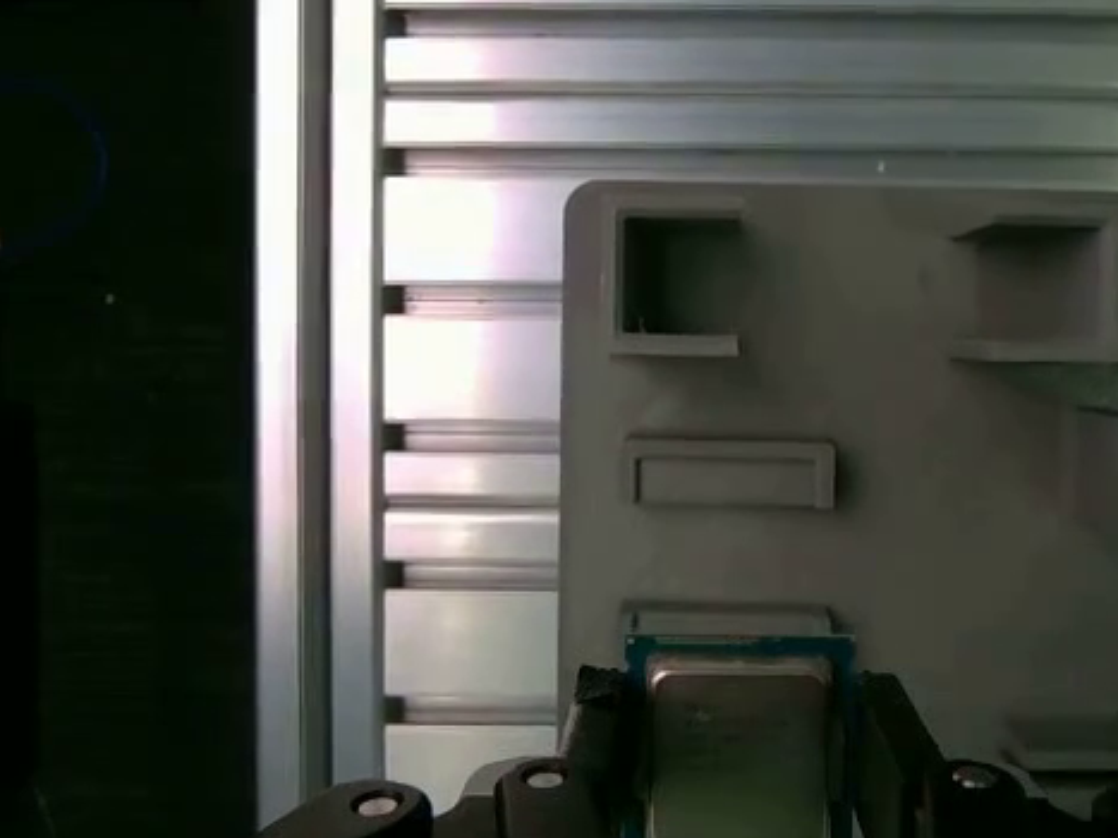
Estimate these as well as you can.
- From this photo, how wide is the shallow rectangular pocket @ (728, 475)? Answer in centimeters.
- Approximately 1.8cm
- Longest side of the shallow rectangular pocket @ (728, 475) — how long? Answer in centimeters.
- Approximately 5.6cm
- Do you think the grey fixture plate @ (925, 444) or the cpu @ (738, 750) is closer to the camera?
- The cpu
